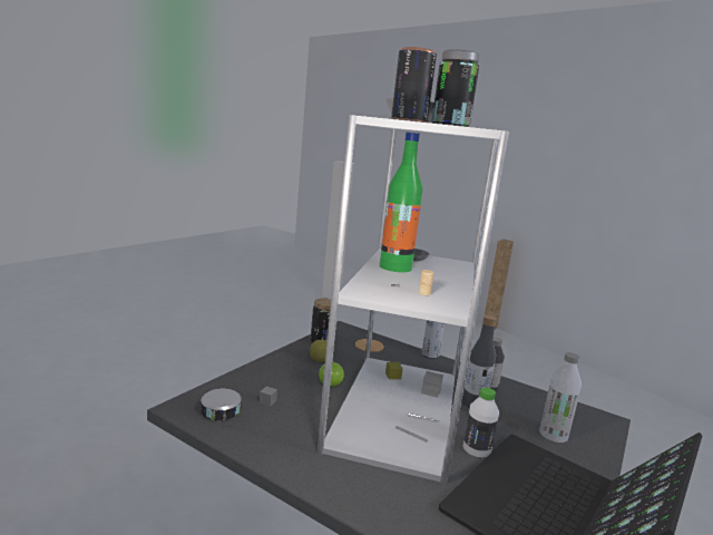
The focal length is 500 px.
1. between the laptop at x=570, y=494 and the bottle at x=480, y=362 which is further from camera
the bottle
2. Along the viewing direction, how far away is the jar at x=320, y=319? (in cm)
146.2 centimetres
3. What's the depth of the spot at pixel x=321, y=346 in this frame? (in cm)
135.9 centimetres
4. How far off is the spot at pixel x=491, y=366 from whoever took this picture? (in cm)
120.1 centimetres
